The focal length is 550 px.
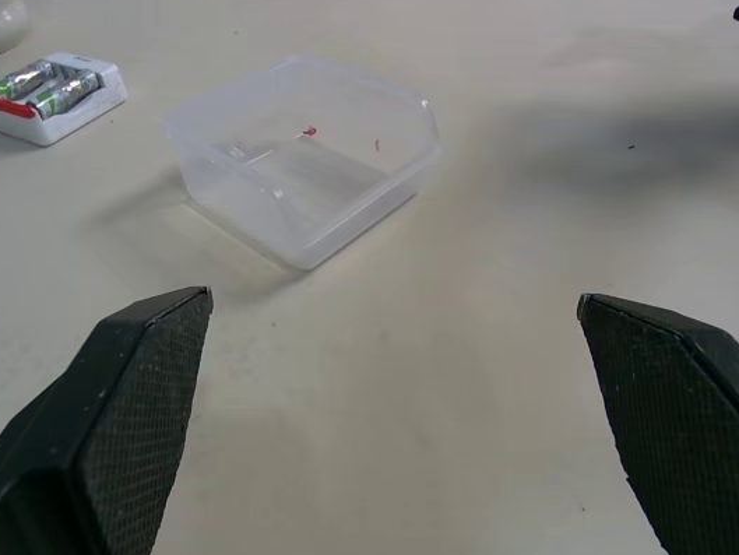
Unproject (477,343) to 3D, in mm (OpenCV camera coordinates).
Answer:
(39, 24, 200)

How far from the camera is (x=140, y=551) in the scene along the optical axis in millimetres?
69

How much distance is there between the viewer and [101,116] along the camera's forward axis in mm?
338

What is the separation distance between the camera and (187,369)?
89 millimetres

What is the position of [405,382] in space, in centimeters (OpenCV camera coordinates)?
(1.2, 3.6, 18.9)

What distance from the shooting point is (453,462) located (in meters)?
0.164

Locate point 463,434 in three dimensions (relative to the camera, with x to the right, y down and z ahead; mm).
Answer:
(29, 49, 171)

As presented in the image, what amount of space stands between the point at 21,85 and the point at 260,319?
234 mm

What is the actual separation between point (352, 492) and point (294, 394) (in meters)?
0.041

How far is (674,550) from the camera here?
0.241ft

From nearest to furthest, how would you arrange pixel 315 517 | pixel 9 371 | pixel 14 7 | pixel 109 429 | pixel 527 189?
pixel 109 429
pixel 315 517
pixel 9 371
pixel 527 189
pixel 14 7

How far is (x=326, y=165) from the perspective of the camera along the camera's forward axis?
292 millimetres

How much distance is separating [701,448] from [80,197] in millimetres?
287

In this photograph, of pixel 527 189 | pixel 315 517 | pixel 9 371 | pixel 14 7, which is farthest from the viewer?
pixel 14 7

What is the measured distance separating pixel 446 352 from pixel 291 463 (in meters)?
0.066

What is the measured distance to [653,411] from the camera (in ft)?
0.260

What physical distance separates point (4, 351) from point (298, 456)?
0.123 m

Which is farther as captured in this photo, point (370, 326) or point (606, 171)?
point (606, 171)

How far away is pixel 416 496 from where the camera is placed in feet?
0.515

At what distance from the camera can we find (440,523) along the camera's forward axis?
149 mm

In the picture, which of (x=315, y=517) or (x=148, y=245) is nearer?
(x=315, y=517)

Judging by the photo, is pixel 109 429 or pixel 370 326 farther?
pixel 370 326

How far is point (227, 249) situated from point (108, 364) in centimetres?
18.2
